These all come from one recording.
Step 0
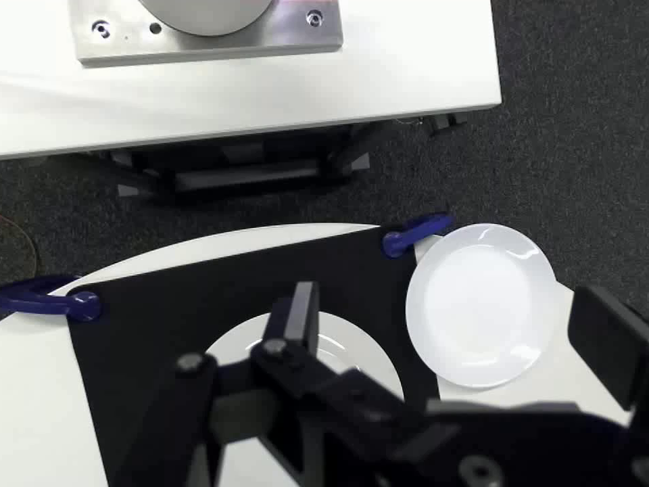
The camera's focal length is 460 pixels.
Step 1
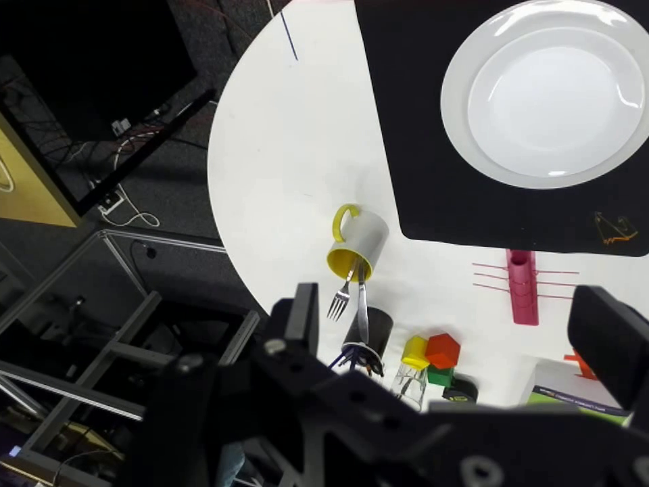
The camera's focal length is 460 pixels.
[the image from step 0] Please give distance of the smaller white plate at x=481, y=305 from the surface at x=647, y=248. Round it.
Around 1.20 m
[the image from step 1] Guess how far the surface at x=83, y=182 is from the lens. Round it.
Around 2.50 m
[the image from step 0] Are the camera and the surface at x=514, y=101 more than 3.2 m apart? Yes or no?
No
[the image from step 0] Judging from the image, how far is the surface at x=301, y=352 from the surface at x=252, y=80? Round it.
Around 0.42 m
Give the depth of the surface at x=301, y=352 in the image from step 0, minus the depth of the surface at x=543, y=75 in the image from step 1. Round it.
-0.41 m
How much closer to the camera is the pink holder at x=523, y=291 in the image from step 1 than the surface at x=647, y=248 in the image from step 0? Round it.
0.64 m
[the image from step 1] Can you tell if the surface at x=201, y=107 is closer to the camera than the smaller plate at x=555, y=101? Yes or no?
No
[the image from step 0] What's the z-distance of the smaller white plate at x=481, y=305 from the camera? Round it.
Around 0.54 m
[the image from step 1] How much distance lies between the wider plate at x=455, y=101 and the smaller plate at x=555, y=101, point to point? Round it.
Around 0.12 m
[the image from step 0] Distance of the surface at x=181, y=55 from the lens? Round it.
Around 0.46 m
